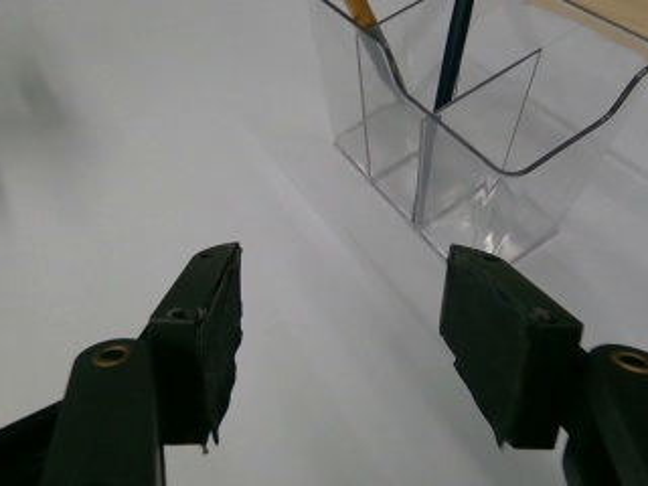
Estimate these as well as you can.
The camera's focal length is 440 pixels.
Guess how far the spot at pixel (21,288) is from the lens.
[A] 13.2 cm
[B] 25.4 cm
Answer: B
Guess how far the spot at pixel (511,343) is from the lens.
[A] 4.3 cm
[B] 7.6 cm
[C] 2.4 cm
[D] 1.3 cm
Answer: B
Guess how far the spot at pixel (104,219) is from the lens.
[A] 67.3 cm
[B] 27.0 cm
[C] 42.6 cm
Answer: B
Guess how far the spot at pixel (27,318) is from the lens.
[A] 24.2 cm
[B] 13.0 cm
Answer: A
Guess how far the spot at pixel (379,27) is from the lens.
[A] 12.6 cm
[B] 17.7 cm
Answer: B
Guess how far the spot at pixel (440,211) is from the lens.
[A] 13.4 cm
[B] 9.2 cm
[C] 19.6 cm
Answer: C
